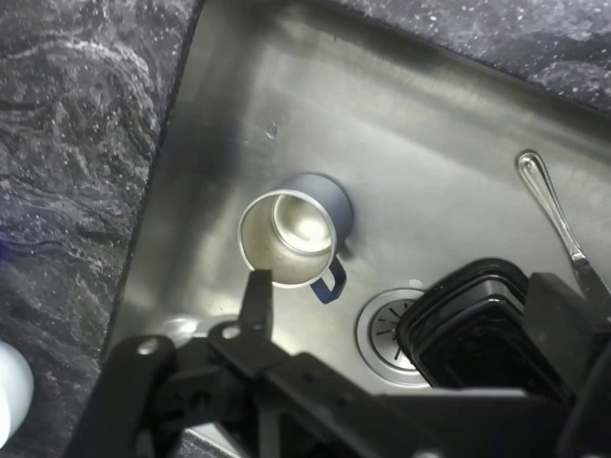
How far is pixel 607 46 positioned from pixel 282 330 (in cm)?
40.4

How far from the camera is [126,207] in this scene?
0.401 metres

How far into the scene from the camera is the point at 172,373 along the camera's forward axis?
106 mm

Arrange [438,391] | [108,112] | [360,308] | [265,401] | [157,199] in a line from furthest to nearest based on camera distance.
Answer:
[360,308] → [438,391] → [157,199] → [108,112] → [265,401]

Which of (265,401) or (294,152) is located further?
(294,152)

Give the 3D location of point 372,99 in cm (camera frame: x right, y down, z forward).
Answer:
(6.4, -12.4, 44.5)

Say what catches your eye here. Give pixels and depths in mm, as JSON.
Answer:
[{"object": "knife", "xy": [557, 216], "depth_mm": 421}, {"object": "black container", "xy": [473, 328], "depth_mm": 436}, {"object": "sink", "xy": [417, 140], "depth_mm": 442}, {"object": "blue cup", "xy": [300, 233], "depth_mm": 501}]

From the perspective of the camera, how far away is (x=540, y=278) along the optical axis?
15.4 cm

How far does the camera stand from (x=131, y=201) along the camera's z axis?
1.306ft

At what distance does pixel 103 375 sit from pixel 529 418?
0.086 metres

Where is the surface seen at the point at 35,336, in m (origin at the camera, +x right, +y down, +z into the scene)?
(-0.267, 0.106, 0.469)

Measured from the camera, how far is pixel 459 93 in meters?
0.421

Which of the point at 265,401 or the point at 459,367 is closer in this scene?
the point at 265,401

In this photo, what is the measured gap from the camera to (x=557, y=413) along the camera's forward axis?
90 millimetres

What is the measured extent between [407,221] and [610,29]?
9.46 inches

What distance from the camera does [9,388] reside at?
0.456m

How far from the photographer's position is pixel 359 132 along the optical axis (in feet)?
1.499

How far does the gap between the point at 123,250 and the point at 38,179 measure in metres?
0.098
